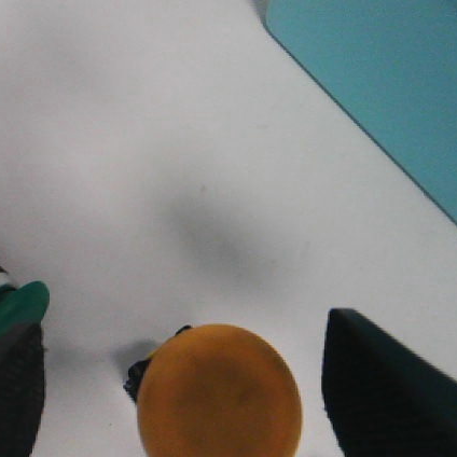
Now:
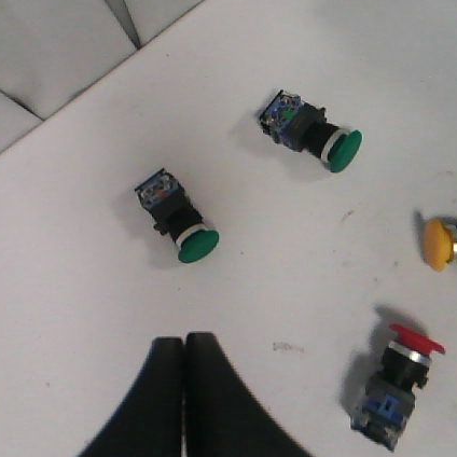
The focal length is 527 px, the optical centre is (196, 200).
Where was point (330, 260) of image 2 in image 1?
out of view
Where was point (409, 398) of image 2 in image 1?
out of view
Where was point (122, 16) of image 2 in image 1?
out of view
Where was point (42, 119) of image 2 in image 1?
out of view
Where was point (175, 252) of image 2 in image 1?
out of view
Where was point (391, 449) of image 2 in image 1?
out of view
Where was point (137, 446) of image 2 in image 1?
on the gripper
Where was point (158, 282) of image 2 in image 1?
out of view
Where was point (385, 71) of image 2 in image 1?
[126, 144]
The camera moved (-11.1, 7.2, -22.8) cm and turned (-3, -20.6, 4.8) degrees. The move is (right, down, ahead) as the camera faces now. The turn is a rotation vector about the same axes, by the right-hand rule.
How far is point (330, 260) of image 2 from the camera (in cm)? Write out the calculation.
In image 1: out of view, so can't triangulate
Depth by eye ≈ 41.6 cm
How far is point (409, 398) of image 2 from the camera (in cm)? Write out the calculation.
In image 1: out of view, so can't triangulate
Depth by eye ≈ 35.2 cm
